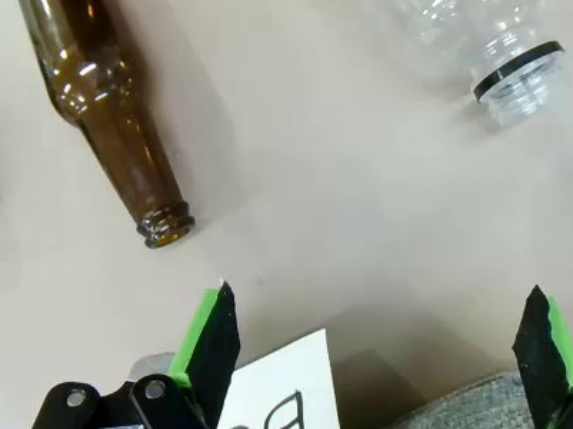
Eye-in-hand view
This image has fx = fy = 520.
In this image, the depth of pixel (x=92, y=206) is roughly 282 millimeters.
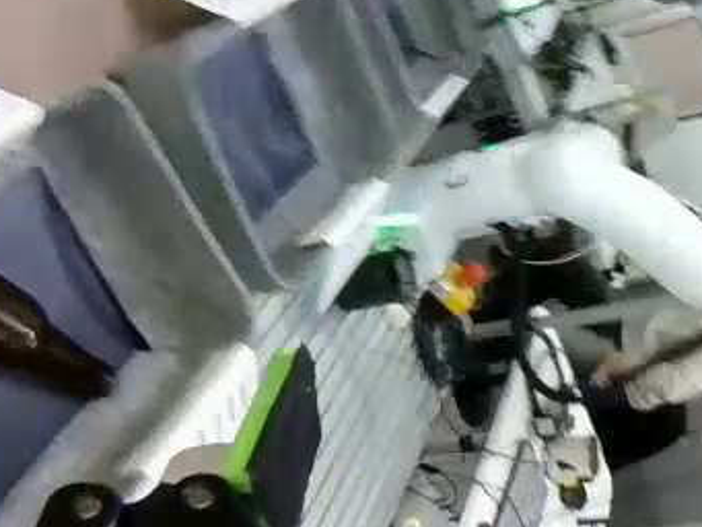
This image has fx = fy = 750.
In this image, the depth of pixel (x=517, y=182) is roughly 1052 millimeters.
